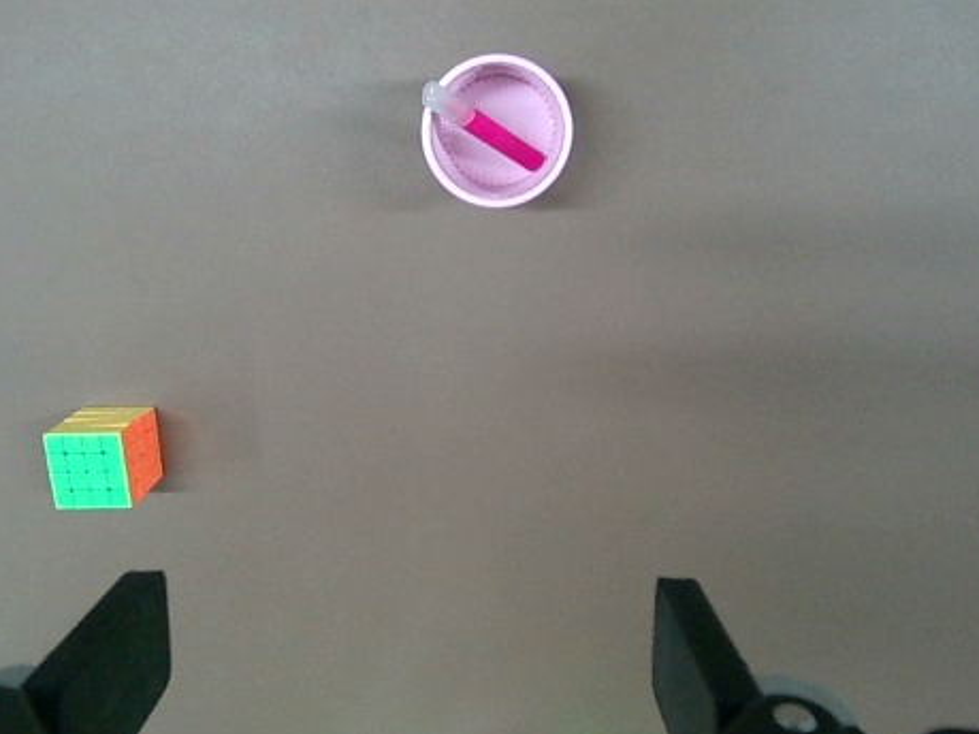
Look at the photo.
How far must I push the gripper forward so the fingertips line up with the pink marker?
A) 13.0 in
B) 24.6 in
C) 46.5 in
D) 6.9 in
A)
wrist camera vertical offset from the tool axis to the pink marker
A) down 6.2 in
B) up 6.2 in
B)
